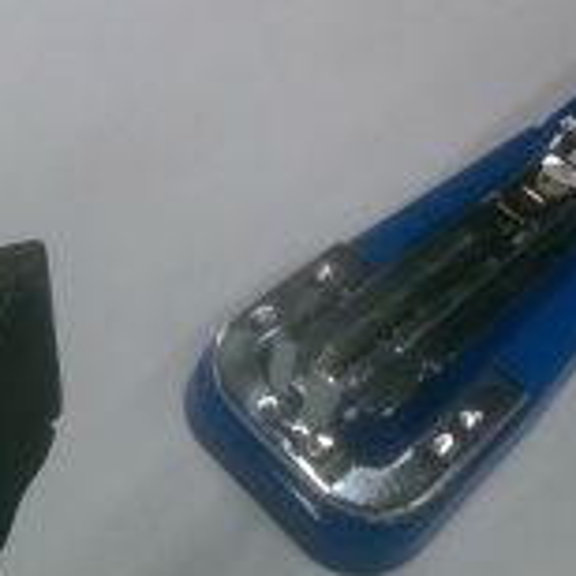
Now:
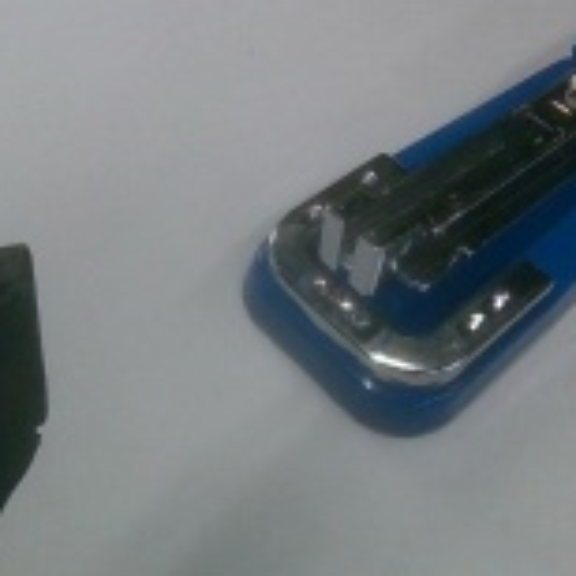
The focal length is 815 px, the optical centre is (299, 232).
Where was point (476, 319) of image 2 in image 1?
[445, 442]
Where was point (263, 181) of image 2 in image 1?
[211, 268]
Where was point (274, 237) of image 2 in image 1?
[221, 341]
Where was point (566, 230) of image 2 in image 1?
[539, 328]
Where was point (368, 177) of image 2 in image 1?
[324, 273]
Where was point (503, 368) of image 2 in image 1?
[471, 492]
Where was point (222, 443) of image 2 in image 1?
out of view
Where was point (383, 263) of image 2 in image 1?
[340, 392]
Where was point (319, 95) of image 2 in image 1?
[273, 166]
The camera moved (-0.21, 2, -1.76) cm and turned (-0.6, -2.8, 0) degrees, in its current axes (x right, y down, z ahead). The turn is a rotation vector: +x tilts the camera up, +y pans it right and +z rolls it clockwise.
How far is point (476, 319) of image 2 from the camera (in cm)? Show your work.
Same point in image 1: (445, 442)
Lens distortion: small
With the camera's turn undone = (445, 442) rotated by (0.6, 2.8, 0) degrees = (486, 435)
Shift in y = 435 - 319 = 116 px
Pixels from centre = 435 - 232 = 203 px
Depth = (focal length · move down - pixels from centre · move ahead) / shift = (815 · 2 - 203 · (-1.76)) / 116 = (1630 - (-357.28)) / 116 = 1987.28 / 116 = 17.1 cm
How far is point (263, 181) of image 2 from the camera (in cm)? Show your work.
Same point in image 1: (211, 268)
Lens distortion: small
With the camera's turn undone = (211, 268) rotated by (0.6, 2.8, 0) degrees = (251, 259)
Shift in y = 259 - 181 = 78 px
Pixels from centre = 259 - 232 = 27 px
Depth = (focal length · move down - pixels from centre · move ahead) / shift = (815 · 2 - 27 · (-1.76)) / 78 = (1630 - (-47.52)) / 78 = 1677.52 / 78 = 21.5 cm
